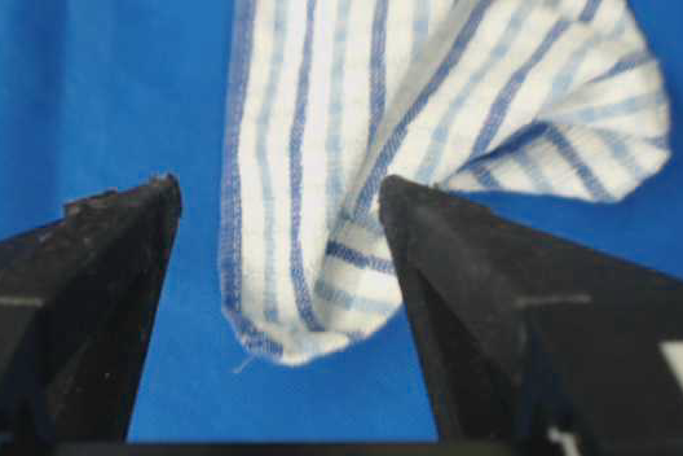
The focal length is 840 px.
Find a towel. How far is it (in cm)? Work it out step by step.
Position in the image: (309, 276)
Opposite edges: (226, 105), (640, 30)
Size in the image = sqrt((640 - 226)^2 + (105 - 30)^2) = 421 px
Physical size ≈ 14.9 cm
Distance from the camera = focal length * physical size / size in the image = 840 * 14.9 / 421 = 29.7 cm
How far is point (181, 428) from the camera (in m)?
0.260
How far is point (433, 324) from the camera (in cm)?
13.5
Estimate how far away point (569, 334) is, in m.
0.078
